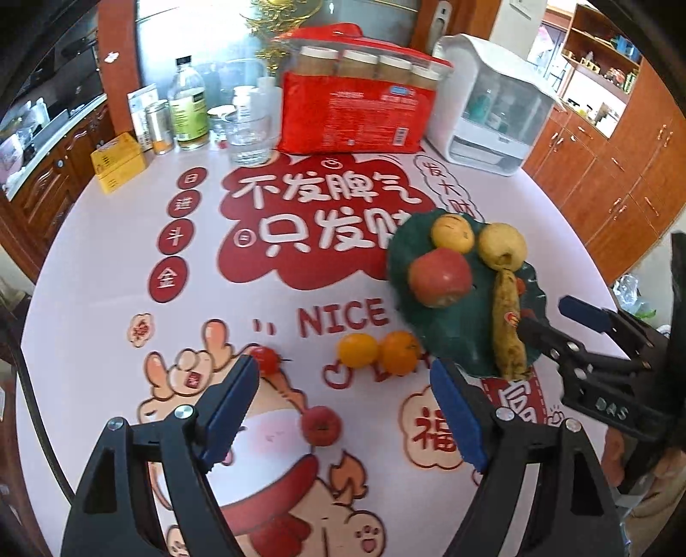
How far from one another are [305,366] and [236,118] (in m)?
0.45

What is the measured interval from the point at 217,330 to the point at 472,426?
0.765ft

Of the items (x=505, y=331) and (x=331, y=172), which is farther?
(x=331, y=172)

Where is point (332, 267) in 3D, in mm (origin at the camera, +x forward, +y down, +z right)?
(295, -26, -10)

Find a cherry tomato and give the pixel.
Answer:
[268, 358]

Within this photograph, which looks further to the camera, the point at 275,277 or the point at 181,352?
the point at 275,277

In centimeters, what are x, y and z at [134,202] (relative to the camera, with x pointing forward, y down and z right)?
(31.3, -14.4, -33.7)

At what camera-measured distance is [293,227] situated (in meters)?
0.32

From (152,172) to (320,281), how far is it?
39.0 cm

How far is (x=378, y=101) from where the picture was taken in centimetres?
34.7

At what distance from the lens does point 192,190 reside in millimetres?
338

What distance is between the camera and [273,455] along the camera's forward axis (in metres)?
0.18

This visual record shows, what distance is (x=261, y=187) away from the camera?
13.96 inches

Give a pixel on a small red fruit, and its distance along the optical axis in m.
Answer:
(322,426), 0.182 m

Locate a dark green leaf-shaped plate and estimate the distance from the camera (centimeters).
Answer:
(455, 339), 25.5 centimeters

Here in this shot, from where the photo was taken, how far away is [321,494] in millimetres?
173

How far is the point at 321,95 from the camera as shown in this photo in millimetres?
316

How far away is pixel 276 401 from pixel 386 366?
10.2 cm

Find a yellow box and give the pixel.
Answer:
[118, 160]

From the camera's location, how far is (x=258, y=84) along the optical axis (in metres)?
0.35

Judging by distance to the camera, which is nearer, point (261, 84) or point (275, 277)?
point (275, 277)
